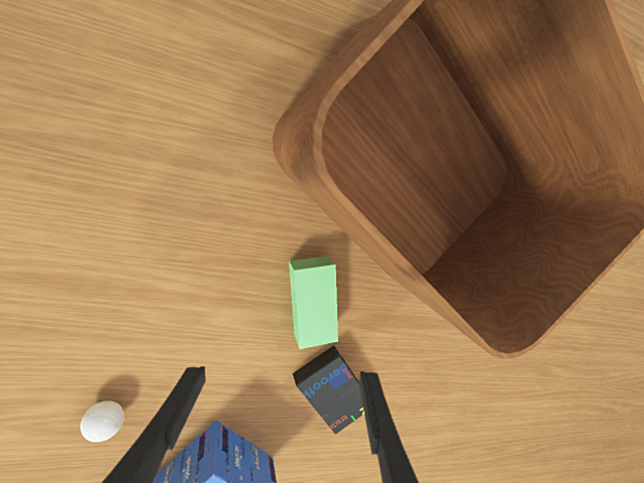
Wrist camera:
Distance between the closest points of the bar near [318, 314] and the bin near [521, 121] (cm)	2.4 cm
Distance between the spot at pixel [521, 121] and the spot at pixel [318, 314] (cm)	20.8 cm
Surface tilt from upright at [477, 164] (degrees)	90°
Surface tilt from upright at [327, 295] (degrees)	90°
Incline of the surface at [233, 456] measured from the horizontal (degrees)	90°
